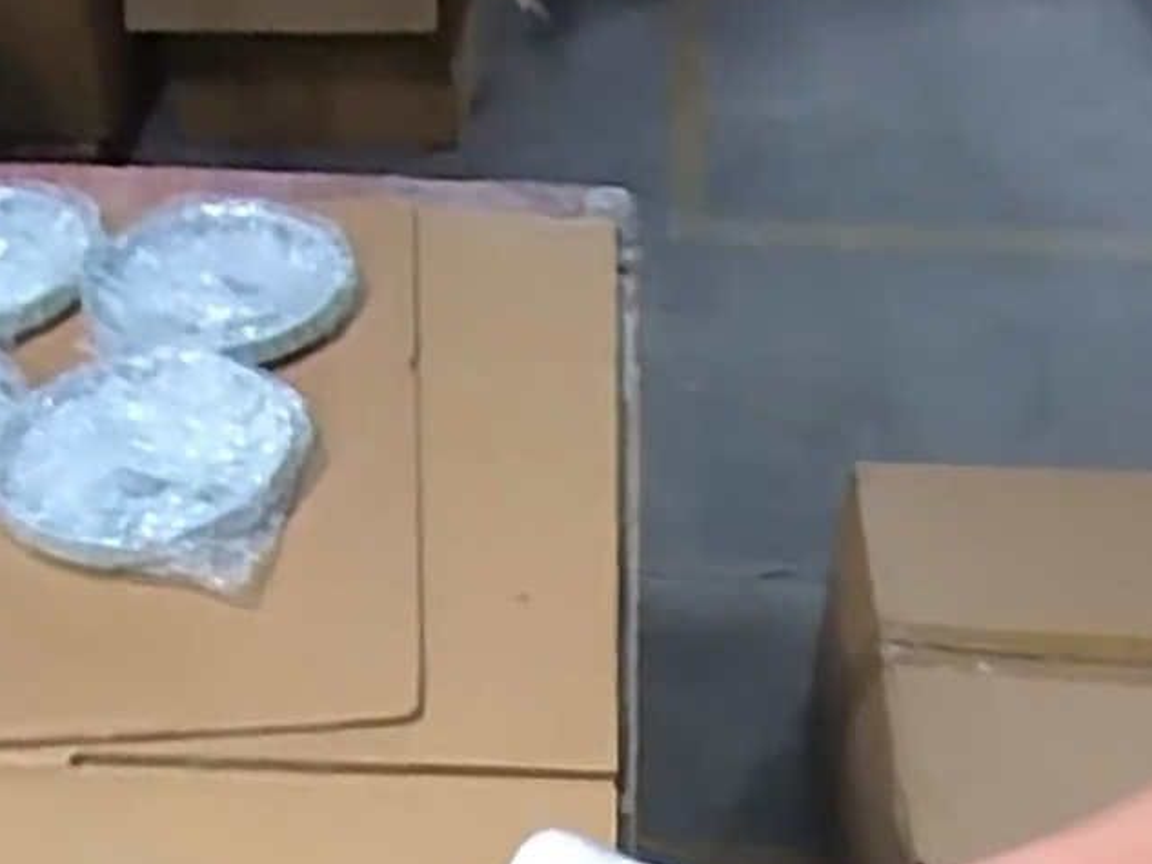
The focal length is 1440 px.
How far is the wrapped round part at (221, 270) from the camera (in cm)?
79.7
